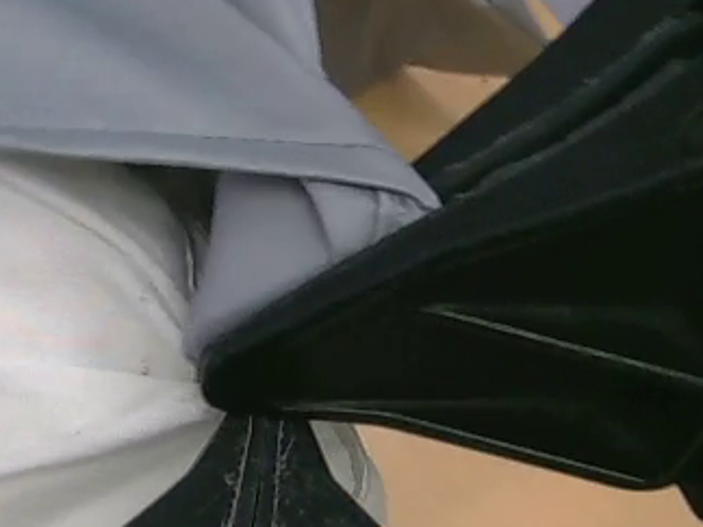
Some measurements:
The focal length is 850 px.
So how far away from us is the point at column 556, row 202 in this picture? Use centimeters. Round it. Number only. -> 11
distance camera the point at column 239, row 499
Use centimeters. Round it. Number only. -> 10
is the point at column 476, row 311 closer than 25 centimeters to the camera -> Yes
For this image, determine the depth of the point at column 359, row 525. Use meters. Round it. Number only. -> 0.09
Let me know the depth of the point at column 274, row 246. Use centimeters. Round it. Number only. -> 13
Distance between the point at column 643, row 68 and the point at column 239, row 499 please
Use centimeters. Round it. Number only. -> 8
